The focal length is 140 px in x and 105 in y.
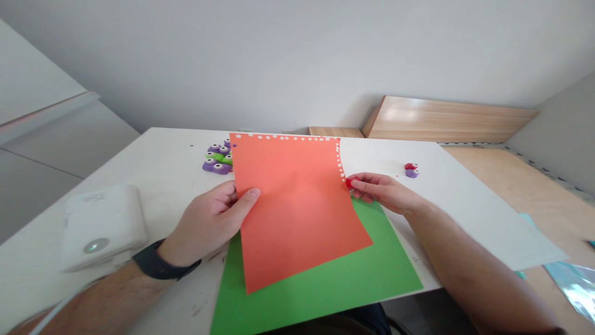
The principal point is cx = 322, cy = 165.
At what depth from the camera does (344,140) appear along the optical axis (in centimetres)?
50.8

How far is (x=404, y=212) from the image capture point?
10.70 inches

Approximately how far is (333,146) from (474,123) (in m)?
1.43

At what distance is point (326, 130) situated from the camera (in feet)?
3.44

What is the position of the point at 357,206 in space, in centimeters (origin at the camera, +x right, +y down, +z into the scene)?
(7.7, 12.0, 32.3)

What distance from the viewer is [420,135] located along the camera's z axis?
3.727ft

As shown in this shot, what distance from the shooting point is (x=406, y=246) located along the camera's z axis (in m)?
0.28

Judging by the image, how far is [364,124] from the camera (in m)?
1.11

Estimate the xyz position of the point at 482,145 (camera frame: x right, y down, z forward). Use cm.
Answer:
(165.4, -26.9, 148.9)

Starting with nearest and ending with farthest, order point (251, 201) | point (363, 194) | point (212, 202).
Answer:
point (212, 202) < point (251, 201) < point (363, 194)

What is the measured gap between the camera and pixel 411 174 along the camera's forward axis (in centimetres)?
41.4

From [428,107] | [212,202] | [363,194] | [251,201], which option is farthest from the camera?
[428,107]

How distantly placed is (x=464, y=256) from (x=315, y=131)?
3.194 feet

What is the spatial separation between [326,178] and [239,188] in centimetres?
16.0

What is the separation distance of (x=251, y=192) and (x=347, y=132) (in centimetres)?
98.9

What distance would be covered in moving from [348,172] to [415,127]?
38.91 inches

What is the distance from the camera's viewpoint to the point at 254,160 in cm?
23.8

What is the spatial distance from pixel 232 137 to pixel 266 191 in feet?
0.40

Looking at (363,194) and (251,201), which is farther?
(363,194)

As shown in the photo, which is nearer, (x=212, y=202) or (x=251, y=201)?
(x=212, y=202)

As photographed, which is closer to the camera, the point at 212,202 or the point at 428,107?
the point at 212,202

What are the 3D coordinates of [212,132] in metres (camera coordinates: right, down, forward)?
(-0.292, -0.115, 0.385)

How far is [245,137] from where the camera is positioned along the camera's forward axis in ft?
0.76
